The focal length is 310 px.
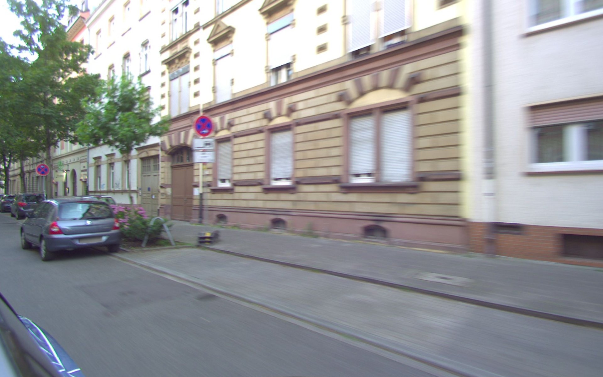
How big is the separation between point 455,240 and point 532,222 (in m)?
1.48

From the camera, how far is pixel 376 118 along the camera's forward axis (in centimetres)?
850

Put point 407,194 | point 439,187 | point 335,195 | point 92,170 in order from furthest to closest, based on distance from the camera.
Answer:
point 92,170
point 335,195
point 407,194
point 439,187

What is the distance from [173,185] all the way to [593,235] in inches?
630

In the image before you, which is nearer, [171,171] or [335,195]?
[335,195]

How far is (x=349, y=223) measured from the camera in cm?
894

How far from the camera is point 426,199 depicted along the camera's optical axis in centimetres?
759

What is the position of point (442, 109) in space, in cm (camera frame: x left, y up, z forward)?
(-346, 180, 747)

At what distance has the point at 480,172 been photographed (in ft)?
22.6

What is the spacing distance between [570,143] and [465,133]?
1.86m

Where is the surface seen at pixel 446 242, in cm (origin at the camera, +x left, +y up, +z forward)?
(-347, -124, 727)

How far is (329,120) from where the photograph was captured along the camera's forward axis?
9511mm

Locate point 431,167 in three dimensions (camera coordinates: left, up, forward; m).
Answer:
(-3.23, 0.46, 7.54)

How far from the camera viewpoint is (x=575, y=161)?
596 cm

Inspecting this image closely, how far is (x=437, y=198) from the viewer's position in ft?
24.5

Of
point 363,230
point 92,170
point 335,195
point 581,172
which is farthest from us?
point 92,170

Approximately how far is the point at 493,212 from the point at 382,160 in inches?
114

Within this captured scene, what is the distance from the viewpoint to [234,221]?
40.9 feet

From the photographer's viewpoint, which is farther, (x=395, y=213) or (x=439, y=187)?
(x=395, y=213)

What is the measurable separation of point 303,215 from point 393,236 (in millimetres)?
3064

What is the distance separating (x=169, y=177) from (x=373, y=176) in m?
11.5

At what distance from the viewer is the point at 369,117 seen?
8.84m

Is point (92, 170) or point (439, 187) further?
point (92, 170)
